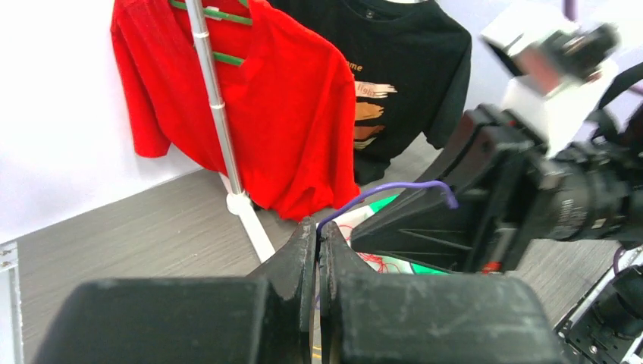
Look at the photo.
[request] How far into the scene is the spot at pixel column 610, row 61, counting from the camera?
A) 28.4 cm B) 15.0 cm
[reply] B
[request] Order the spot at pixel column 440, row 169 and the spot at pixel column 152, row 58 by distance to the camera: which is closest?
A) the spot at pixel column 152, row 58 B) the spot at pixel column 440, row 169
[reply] B
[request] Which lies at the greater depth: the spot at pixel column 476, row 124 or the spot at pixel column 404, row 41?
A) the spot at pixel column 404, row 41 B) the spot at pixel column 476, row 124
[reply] A
